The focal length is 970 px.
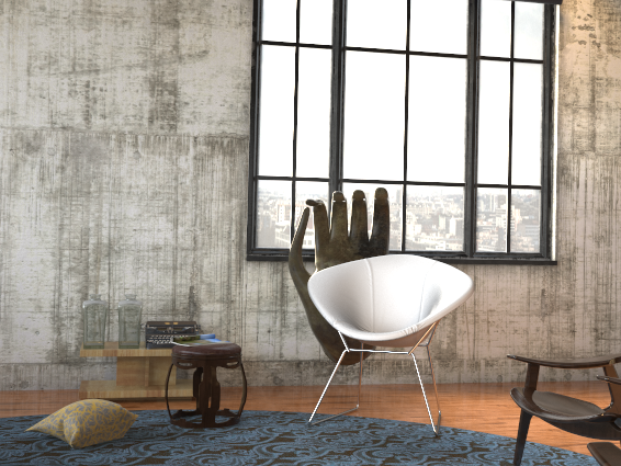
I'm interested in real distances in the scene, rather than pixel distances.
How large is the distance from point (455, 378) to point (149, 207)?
2.71 metres

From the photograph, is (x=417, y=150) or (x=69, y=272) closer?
(x=69, y=272)

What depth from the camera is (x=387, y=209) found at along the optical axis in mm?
6999

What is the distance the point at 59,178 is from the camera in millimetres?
7063

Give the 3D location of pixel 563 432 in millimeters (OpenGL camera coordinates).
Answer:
(1517, -1197, -5795)

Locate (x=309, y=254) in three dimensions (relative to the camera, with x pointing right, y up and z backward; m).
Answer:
(0.00, -0.17, -7.49)

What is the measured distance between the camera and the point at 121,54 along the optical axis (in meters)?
7.14

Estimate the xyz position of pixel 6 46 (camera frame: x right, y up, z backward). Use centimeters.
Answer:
(-215, 132, -698)

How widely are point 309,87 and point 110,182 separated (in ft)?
5.50

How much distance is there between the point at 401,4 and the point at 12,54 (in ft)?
9.69

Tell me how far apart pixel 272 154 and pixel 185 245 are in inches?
37.8

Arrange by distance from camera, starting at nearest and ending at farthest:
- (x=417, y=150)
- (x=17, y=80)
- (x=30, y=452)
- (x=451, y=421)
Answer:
(x=30, y=452) → (x=451, y=421) → (x=17, y=80) → (x=417, y=150)

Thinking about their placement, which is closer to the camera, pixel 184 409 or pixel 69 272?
pixel 184 409

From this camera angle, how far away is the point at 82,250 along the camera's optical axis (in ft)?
23.3

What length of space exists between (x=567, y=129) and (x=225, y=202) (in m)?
2.85

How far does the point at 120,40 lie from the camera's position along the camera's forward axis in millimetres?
7134

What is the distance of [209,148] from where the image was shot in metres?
7.26

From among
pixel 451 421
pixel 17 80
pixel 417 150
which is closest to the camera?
pixel 451 421

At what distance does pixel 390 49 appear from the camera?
25.0 ft

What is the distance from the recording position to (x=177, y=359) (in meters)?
5.85

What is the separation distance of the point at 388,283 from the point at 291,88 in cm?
196

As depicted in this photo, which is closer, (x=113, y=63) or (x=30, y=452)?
(x=30, y=452)

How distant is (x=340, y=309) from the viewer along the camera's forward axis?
6.06 meters
